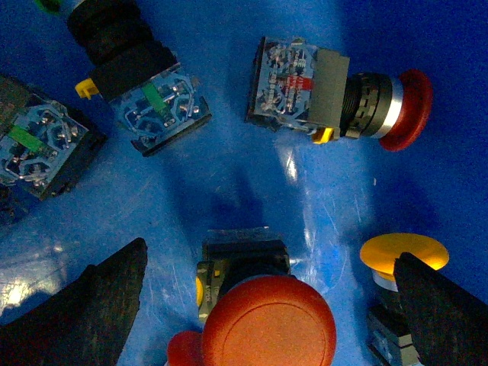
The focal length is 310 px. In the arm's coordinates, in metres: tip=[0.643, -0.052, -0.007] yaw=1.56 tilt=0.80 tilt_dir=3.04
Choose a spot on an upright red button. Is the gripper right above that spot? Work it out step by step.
Upright red button: at (268, 324)
Where the gripper would land: (262, 253)
Offset right in the picture ~ -0.004 m
Offset up in the picture ~ -0.020 m
Picture right, in the arm's axes = (cos(yaw), sin(yaw)) = (cos(1.56), sin(1.56)) = (0.011, 1.000)
Picture up, in the arm's axes = (-sin(yaw), cos(yaw)) = (-1.000, 0.011)
Move = offset right * picture right + offset up * picture up = -0.004 * (0.011, 1.000) + (-0.020) * (-1.000, 0.011) = (0.020, -0.004) m
New position = tip + move = (0.643, -0.052) + (0.020, -0.004) = (0.663, -0.056) m
Length of the move = sqrt(0.020**2 + (-0.004)**2) = 0.02040 m
Lined up (within 0.02 m)? 0.02040 >= 0.02, so no
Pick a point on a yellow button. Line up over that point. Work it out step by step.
Yellow button: at (386, 248)
Where the gripper would land: (262, 253)
Offset right in the picture ~ 0.065 m
Offset up in the picture ~ 0.006 m
Picture right, in the arm's axes = (cos(yaw), sin(yaw)) = (cos(1.56), sin(1.56)) = (0.011, 1.000)
Picture up, in the arm's axes = (-sin(yaw), cos(yaw)) = (-1.000, 0.011)
Move = offset right * picture right + offset up * picture up = 0.065 * (0.011, 1.000) + 0.006 * (-1.000, 0.011) = (-0.005, 0.065) m
New position = tip + move = (0.643, -0.052) + (-0.005, 0.065) = (0.638, 0.013) m
Length of the move = sqrt((-0.005)**2 + 0.065**2) = 0.065 m
Lined up before the move (within 0.02 m)? 0.065 >= 0.02, so no
